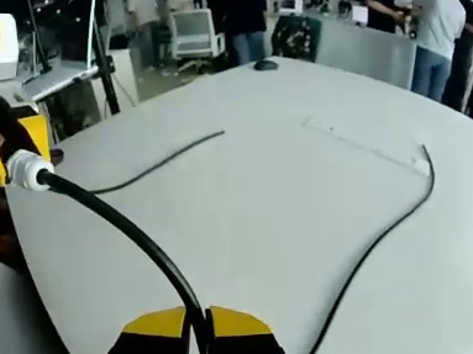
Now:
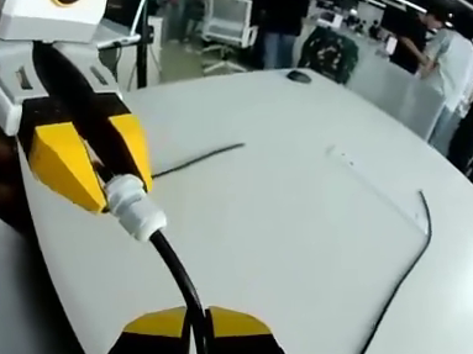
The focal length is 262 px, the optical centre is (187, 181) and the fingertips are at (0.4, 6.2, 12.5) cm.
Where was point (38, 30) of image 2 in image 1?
out of view
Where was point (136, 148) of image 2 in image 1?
[37, 134]
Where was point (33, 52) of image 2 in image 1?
out of view
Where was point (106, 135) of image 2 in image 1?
[15, 130]
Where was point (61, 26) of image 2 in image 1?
out of view
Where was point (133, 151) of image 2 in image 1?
[34, 135]
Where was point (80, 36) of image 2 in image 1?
[5, 74]
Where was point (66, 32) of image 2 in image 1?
out of view
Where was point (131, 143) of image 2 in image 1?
[33, 131]
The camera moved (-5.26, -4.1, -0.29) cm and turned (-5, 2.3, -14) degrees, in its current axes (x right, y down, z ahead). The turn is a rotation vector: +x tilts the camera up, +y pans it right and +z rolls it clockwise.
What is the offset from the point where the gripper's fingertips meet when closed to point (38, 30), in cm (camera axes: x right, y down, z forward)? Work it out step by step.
In image 1: out of view, so can't triangulate
Depth by eye ≈ 13.1 cm
Right of the camera ≈ -9.9 cm
Down from the camera ≈ -10.0 cm
Offset = (right, down, depth) - fingertips = (-9.9, -10.0, 13.1) - (0.4, 6.2, 12.5) = (-10.3, -16.2, 0.6) cm
Between the fingers? no
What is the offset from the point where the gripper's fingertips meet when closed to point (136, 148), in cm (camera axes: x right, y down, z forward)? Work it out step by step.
In image 1: (37, 134)
Lens distortion: too large to triangulate
Depth by eye ≈ 14.1 cm
Right of the camera = (x - centre x) * depth / focal length = (136 - 187) * 14.1 / 262 = -2.7 cm
Down from the camera = (y - centre y) * depth / focal length = (148 - 181) * 14.1 / 262 = -1.8 cm
Offset = (right, down, depth) - fingertips = (-2.7, -1.8, 14.1) - (0.4, 6.2, 12.5) = (-3.1, -8.0, 1.6) cm
Between the fingers? no
